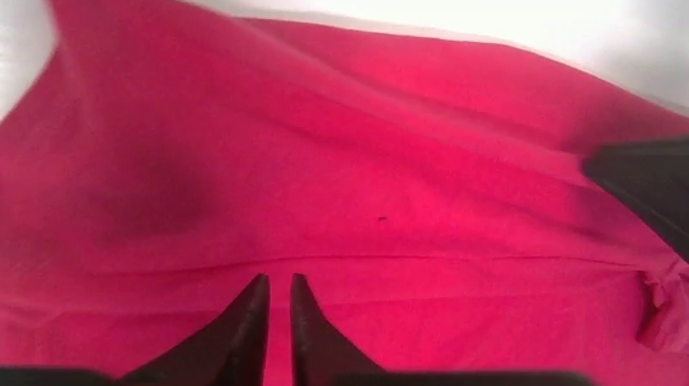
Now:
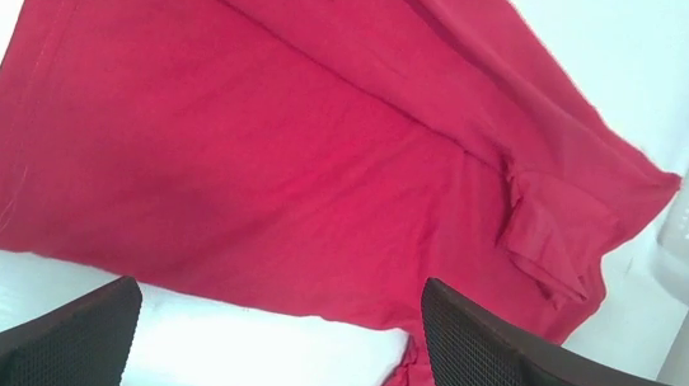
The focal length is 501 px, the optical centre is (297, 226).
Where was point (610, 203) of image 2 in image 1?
out of view
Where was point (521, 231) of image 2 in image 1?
[673, 327]
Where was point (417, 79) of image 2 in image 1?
[520, 245]
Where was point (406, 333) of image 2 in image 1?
out of view
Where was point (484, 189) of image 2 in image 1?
[619, 297]
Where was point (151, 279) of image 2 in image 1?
out of view
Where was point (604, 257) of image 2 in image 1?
out of view
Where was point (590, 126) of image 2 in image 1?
out of view
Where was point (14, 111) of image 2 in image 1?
out of view
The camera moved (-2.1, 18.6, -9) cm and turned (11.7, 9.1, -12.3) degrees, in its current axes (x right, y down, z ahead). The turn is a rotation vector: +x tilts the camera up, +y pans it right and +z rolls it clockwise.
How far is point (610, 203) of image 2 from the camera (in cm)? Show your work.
Same point in image 1: out of view, so can't triangulate
Estimated depth ≈ 51.4 cm
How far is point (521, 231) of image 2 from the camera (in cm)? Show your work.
Same point in image 1: (673, 327)
Lens distortion: small
Without the rotation = (673, 327) rotated by (-11.7, -9.1, 12.3) degrees = (545, 493)
Parallax in y = 493 − 231 = 262 px
Pixels from centre = 493 − 226 = 267 px
Depth = (focal length × move down − pixels from centre × move ahead) ÷ parallax = (501 × 18.6 − 267 × (-9)) ÷ 262 = (9318.6 − (-2403)) ÷ 262 = 11721.6 ÷ 262 = 44.7 cm
